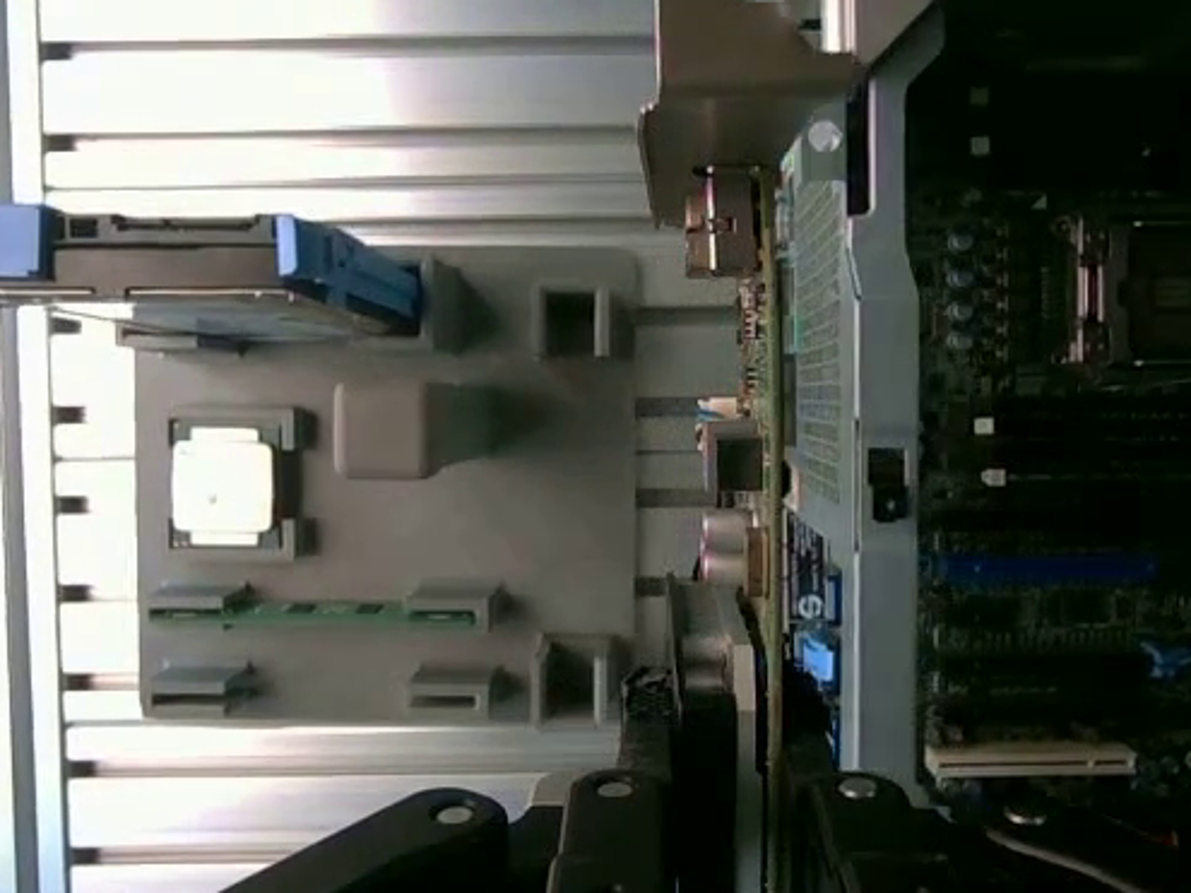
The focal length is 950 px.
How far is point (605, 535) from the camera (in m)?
0.42
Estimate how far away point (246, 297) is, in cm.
27.0
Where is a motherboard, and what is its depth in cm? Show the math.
Position in the image: (1184, 275)
Endpoints: (1177, 75), (1177, 795)
Size in pixels = 795 - 75 = 720 px
Physical size ≈ 30.7 cm
Depth = focal length × physical size / size in pixels = 950 × 30.7 / 720 = 40.5 cm
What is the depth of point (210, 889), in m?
0.43
